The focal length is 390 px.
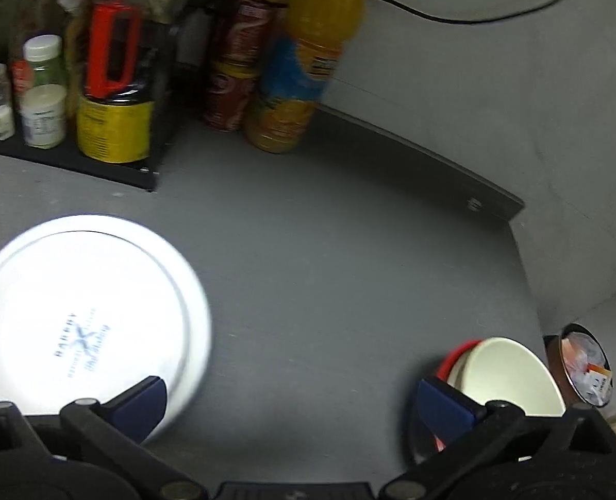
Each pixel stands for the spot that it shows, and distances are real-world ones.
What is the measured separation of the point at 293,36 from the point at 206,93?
0.140m

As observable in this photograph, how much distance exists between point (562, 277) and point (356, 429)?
73.0cm

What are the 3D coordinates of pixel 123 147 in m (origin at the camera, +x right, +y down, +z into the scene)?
(-0.178, -0.104, 0.340)

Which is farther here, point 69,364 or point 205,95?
point 205,95

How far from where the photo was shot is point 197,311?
11.46 inches

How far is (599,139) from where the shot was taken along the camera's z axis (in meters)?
0.488

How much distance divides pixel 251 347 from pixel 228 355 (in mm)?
22

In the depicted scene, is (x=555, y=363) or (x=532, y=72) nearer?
(x=532, y=72)

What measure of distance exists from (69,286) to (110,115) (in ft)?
0.519

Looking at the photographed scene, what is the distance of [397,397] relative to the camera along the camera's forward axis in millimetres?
345

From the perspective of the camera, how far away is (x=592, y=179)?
0.552 meters

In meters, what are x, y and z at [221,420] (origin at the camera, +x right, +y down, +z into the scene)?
(-0.067, 0.132, 0.275)

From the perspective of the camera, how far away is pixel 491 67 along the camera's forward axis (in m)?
0.440

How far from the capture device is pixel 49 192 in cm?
33.3

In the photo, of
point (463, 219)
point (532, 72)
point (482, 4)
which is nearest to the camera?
point (482, 4)

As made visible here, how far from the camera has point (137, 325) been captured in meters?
0.285

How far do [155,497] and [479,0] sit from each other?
532mm

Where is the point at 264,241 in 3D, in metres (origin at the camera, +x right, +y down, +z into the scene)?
(-0.044, -0.009, 0.396)

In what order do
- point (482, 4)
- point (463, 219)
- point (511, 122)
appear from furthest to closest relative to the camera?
point (463, 219), point (511, 122), point (482, 4)

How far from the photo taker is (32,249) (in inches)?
10.37

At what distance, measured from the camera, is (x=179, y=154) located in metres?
0.425

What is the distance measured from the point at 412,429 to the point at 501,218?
0.454m
